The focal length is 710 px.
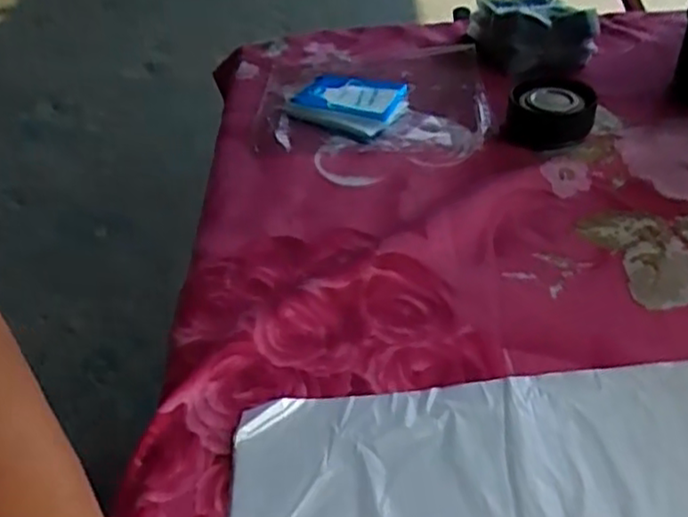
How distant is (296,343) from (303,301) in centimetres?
3.0

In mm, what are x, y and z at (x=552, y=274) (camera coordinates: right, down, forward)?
(132, 10, 446)

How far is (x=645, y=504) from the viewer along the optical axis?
0.329 m

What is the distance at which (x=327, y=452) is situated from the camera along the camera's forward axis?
14.27 inches

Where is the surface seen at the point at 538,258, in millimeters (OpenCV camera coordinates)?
(126, 0, 456)

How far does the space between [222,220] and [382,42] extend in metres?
0.269

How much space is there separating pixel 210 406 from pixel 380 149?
259 mm

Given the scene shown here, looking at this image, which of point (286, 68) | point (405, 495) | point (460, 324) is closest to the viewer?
point (405, 495)

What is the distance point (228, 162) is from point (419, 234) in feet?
0.603

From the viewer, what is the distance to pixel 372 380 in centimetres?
39.5

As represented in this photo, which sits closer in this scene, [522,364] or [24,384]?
[24,384]

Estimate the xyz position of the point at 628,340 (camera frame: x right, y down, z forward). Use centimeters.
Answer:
(16.2, 4.7, 40.2)

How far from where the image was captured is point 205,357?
0.412 metres

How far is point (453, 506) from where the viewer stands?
335 mm

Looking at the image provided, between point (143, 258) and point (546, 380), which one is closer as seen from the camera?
point (546, 380)

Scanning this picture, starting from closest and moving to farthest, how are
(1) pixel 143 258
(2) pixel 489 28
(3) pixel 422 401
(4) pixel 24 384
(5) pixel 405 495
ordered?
1. (4) pixel 24 384
2. (5) pixel 405 495
3. (3) pixel 422 401
4. (2) pixel 489 28
5. (1) pixel 143 258

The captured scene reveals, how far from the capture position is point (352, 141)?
569mm

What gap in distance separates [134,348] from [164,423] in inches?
30.07

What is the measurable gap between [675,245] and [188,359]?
317 millimetres

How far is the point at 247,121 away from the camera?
60.6 centimetres

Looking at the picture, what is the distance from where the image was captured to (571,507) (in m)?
0.332

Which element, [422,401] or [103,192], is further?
[103,192]

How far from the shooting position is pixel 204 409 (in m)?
0.395
